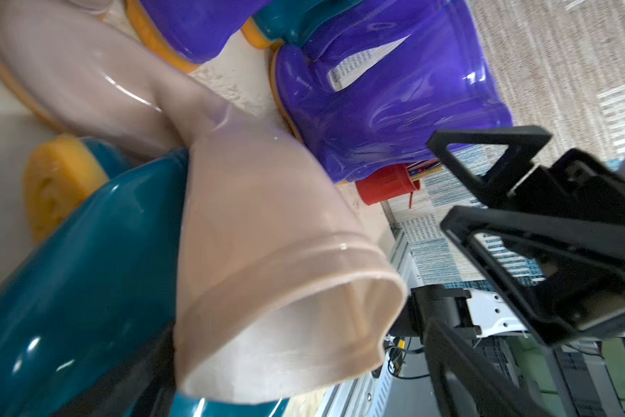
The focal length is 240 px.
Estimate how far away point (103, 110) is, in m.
0.181
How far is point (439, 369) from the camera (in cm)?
8.5
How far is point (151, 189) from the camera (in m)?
0.123
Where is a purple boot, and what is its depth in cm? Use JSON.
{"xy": [366, 127], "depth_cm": 33.2}
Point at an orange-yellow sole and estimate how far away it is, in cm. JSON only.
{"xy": [153, 40], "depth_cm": 24.7}
